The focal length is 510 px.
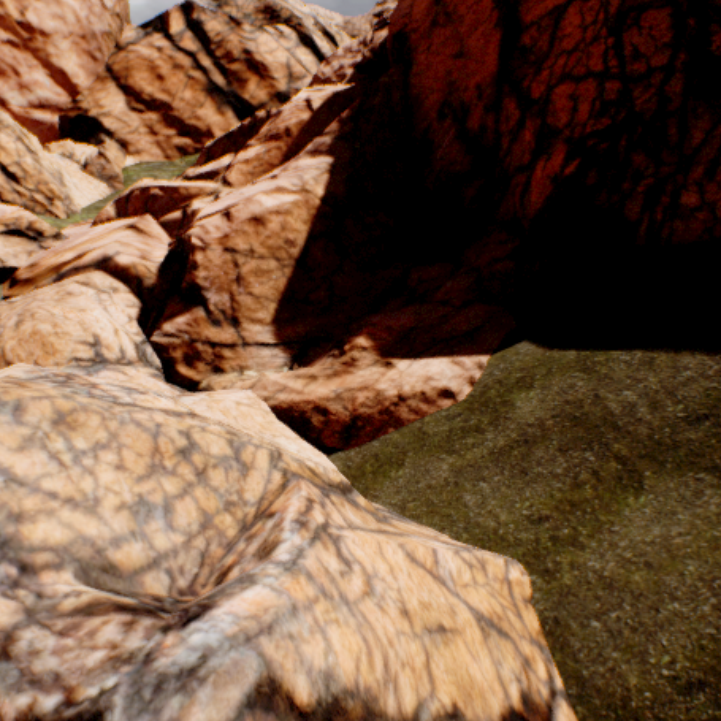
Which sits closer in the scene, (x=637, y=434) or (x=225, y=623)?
(x=225, y=623)

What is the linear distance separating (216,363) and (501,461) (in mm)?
8006

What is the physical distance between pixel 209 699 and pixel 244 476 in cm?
286

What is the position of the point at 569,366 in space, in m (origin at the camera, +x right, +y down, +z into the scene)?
(4.42, 0.19, 11.31)

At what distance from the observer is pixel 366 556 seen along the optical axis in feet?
16.8

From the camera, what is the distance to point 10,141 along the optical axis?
2419 centimetres

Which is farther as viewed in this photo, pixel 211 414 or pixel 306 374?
pixel 306 374

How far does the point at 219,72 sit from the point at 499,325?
1382 inches

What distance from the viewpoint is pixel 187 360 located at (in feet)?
45.1

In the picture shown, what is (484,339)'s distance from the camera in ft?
43.0

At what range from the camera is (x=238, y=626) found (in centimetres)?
326

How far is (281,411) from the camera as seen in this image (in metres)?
12.2

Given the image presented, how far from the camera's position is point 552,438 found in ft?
33.3

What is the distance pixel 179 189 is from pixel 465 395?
50.8 ft

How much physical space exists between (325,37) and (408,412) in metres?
45.1

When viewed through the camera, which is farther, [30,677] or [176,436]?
[176,436]

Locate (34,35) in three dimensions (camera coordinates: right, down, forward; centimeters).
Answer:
(-2161, -2125, 3329)

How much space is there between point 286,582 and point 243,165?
2035 cm

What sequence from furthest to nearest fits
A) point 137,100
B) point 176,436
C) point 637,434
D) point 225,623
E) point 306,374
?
point 137,100
point 306,374
point 637,434
point 176,436
point 225,623

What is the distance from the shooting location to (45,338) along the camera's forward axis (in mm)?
11464

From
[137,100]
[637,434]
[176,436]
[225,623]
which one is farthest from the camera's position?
[137,100]

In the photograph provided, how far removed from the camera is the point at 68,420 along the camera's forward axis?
184 inches

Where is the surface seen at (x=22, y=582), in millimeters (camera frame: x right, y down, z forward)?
(-2501, 1646, 3440)
